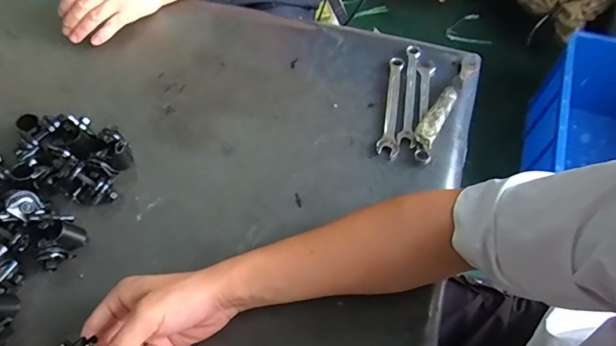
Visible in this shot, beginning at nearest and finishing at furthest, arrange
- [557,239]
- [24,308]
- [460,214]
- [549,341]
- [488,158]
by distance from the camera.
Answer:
[557,239], [460,214], [24,308], [549,341], [488,158]

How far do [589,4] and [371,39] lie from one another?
1.050 m

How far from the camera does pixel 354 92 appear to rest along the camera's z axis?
55.7 centimetres

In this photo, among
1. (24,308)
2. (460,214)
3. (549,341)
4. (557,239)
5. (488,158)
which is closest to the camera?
(557,239)

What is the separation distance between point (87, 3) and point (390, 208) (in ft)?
1.652

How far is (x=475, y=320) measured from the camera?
57.1cm

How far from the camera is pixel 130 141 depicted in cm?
52.0

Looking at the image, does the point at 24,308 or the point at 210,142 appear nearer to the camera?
the point at 24,308

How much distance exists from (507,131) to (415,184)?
102.5 centimetres

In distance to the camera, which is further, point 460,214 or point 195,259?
point 195,259

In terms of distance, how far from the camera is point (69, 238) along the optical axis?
443 mm

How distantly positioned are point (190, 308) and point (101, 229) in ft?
0.608

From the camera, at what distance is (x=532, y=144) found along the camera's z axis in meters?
1.290

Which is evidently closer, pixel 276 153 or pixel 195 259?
pixel 195 259

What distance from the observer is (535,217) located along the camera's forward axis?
317 mm

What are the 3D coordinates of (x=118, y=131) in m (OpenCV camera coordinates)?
(-0.239, -0.052, 0.518)

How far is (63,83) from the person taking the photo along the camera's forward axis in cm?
56.4

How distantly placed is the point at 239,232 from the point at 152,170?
140 millimetres

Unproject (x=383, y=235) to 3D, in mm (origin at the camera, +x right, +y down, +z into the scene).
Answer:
(70, 59, 385)

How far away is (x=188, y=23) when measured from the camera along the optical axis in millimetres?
620

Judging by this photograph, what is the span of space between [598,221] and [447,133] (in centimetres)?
24.6

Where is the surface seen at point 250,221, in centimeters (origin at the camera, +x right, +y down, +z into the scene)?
(-6.6, 5.5, 46.7)

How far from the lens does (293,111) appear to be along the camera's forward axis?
0.546 m
